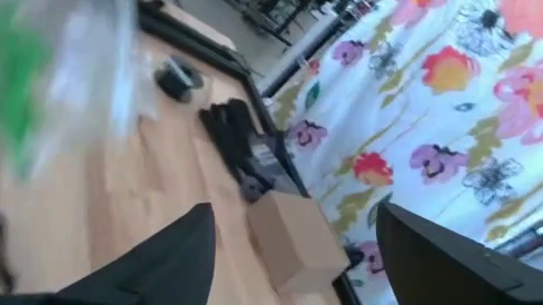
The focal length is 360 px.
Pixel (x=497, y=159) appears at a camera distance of 1.10 metres.
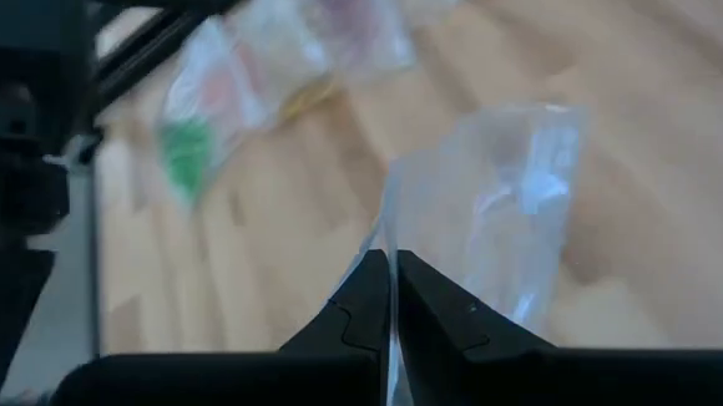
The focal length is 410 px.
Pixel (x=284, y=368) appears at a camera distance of 0.04 metres.
